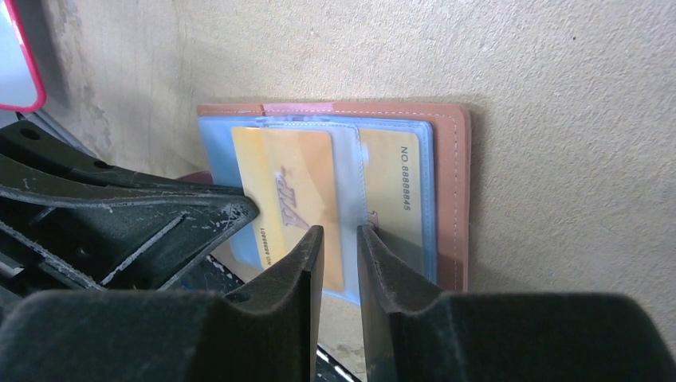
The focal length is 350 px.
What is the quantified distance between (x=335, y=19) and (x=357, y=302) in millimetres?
126

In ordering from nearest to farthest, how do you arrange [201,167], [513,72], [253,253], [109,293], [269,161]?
[109,293], [513,72], [269,161], [253,253], [201,167]

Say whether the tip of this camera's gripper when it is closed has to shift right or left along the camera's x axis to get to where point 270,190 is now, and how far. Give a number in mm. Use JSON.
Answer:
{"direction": "left", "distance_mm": 35}

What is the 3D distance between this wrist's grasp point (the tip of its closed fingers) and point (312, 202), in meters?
0.021

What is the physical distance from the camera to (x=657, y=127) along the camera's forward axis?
0.085 meters

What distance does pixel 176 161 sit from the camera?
254 mm

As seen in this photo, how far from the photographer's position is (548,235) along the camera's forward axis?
11.1cm

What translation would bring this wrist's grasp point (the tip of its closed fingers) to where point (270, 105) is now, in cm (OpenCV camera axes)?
(-3.3, -5.8, 1.2)

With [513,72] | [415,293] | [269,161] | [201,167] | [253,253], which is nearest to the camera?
[415,293]

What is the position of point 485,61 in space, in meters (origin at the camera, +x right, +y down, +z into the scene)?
(0.043, -0.041, 0.103)

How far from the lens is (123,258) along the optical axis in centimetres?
17.1

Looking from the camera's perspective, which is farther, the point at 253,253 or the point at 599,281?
the point at 253,253

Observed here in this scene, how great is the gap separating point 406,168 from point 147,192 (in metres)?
0.123

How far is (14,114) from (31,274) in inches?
20.14

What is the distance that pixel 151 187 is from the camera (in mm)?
169

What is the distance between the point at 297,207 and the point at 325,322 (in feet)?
0.274

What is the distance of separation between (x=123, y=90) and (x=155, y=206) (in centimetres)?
15.8

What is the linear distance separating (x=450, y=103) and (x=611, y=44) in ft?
0.143

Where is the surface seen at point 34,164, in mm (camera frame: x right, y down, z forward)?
(-143, -15, 158)

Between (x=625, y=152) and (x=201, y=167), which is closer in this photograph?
(x=625, y=152)

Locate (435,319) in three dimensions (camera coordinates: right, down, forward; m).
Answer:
(0.011, 0.014, 0.040)

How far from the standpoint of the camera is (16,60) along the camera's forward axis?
31.2cm

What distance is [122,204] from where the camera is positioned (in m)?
0.156

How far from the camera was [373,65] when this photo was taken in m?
0.127

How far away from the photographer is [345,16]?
0.416 ft

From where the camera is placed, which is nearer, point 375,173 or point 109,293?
point 109,293

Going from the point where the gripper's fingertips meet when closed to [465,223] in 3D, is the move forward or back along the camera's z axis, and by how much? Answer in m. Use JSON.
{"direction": "back", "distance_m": 0.027}
